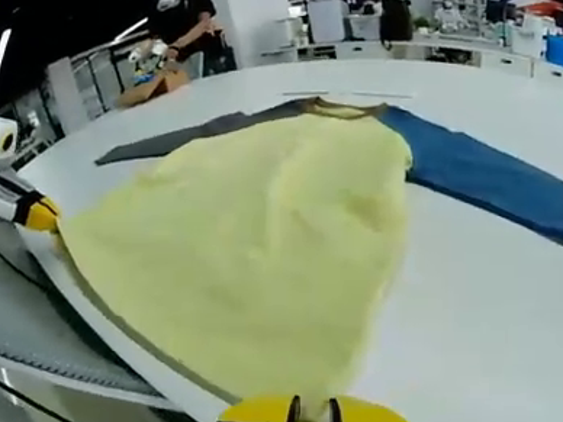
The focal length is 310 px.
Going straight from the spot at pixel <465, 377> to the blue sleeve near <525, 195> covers 19.2 cm.
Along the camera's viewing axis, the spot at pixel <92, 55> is 473.3 cm out.
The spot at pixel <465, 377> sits 11.0 cm from the camera.
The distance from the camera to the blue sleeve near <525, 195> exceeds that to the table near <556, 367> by 11.8 cm.
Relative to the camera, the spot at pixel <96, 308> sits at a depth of 20.5 cm.
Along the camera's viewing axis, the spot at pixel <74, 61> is 449.0 cm out.
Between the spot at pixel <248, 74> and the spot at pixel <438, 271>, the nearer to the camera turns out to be the spot at pixel <438, 271>.
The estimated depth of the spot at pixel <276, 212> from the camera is 24.9 cm.
